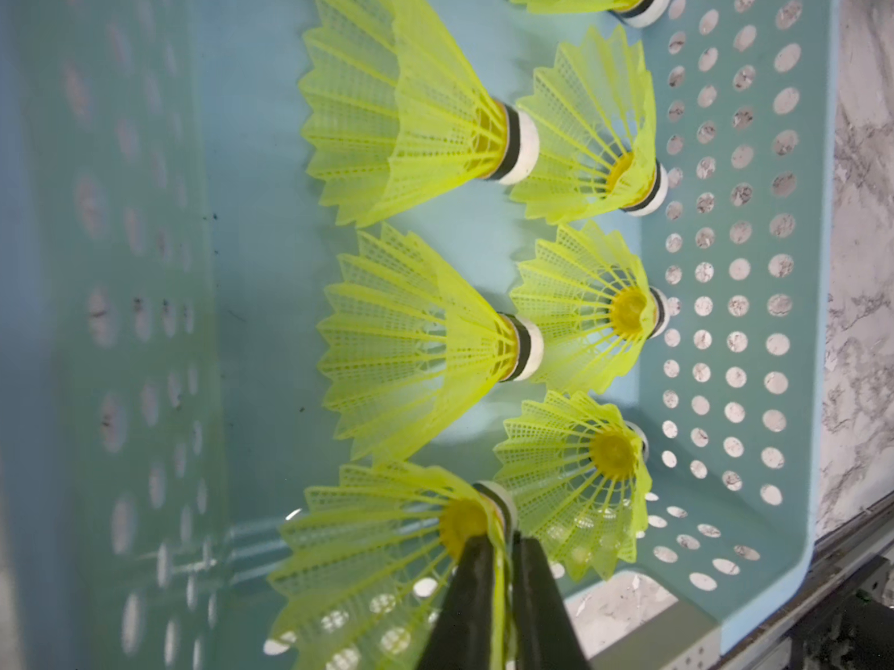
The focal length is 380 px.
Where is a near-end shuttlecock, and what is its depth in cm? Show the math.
Pixel: (594, 306)
Edges: (535, 245), (624, 373)
Apparent span = √((624 − 535)² + (373 − 245)²) = 156 px
Physical span ≈ 6.7 cm
Depth = focal length × physical span ÷ apparent span = 380 × 6.7 ÷ 156 = 16.3 cm
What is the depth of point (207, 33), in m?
0.111
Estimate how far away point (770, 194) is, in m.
0.158
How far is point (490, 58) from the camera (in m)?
0.153
